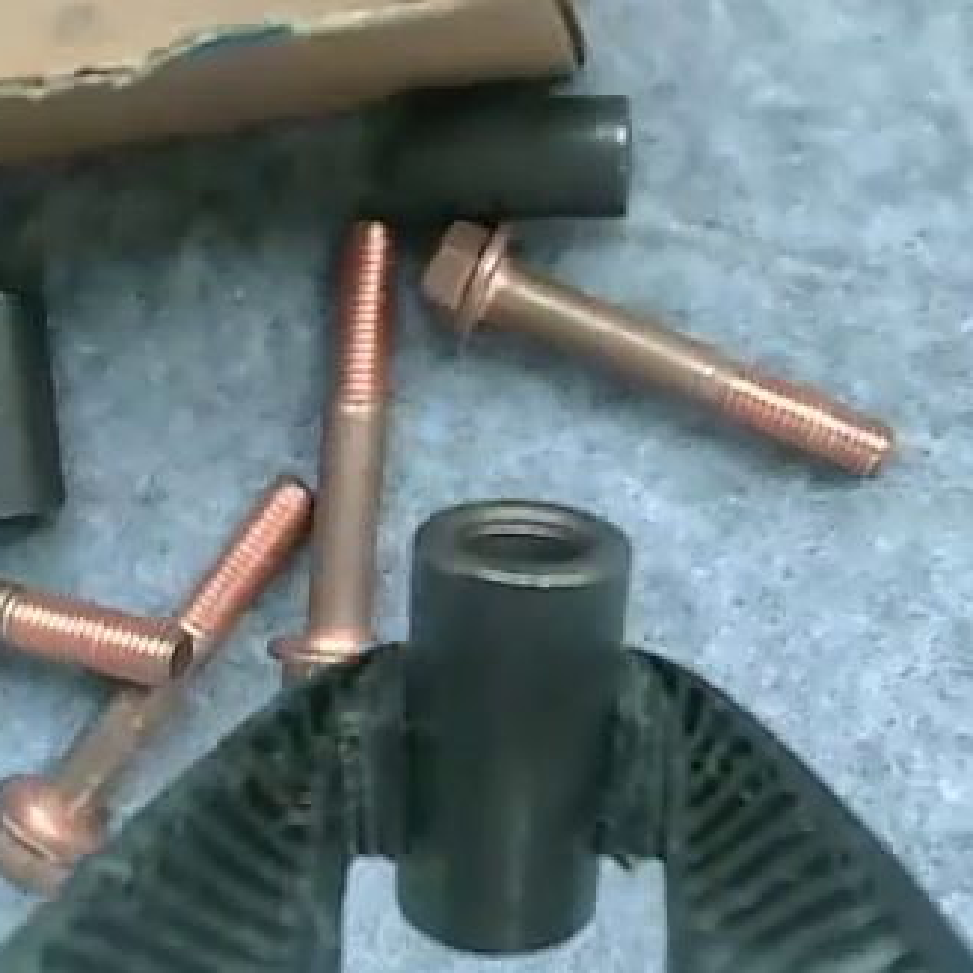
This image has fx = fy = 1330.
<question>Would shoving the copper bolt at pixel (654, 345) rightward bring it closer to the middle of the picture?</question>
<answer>no</answer>
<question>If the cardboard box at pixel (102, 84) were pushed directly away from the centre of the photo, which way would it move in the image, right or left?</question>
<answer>left</answer>
